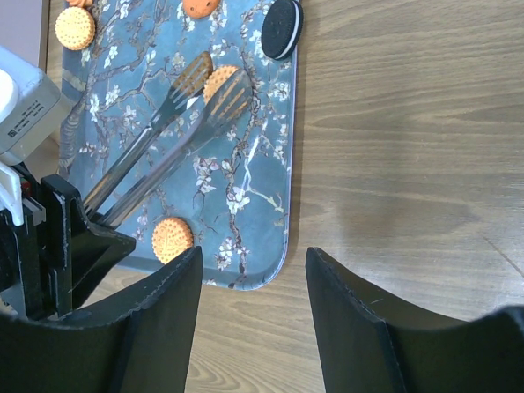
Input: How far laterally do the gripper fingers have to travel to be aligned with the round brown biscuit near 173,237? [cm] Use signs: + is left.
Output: 7.9
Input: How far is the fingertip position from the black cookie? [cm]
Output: 20.8
